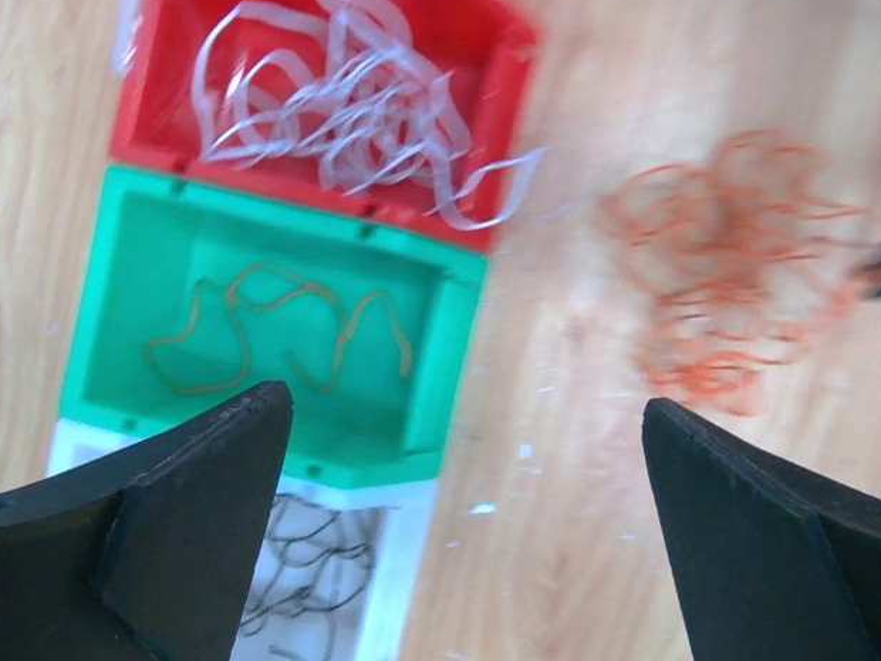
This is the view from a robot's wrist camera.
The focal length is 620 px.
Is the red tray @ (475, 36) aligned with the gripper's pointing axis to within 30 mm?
Yep.
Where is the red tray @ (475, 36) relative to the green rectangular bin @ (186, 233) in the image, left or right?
right
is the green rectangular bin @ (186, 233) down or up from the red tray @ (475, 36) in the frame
down
